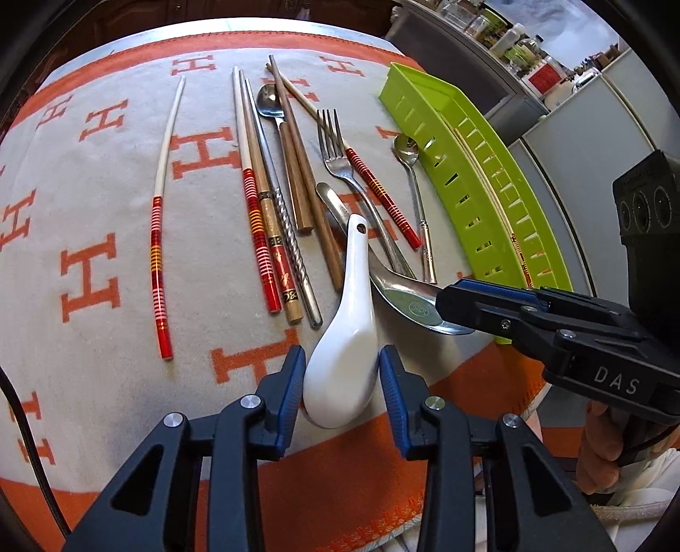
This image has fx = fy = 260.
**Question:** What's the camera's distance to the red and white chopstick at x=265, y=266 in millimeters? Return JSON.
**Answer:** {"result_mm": 131}

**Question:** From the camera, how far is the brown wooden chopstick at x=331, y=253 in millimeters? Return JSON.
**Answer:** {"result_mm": 148}

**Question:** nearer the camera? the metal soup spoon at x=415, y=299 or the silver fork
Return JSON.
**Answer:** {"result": "metal soup spoon"}

